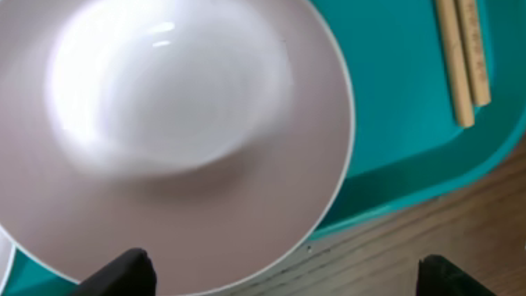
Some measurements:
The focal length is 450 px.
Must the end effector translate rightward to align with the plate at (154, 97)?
no

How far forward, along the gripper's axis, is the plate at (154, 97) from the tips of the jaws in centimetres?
About 9.4 centimeters.

